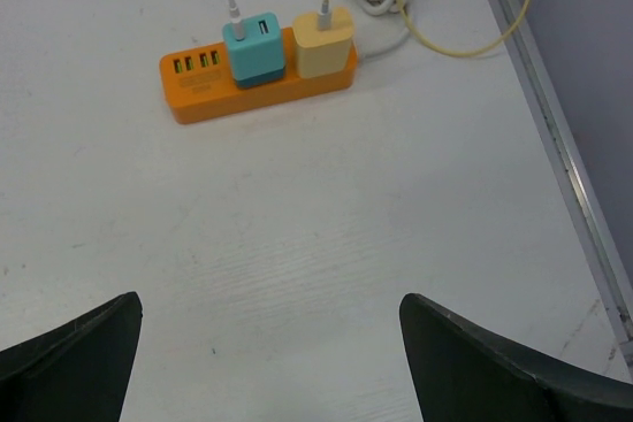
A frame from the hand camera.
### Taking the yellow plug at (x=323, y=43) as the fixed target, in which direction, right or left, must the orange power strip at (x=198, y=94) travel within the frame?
Right

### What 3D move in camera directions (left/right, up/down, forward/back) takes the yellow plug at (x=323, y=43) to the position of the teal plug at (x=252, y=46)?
5.0 centimeters to the left, 0.4 centimeters down, 0.3 centimeters back

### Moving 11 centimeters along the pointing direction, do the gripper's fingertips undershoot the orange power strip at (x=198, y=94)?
Yes

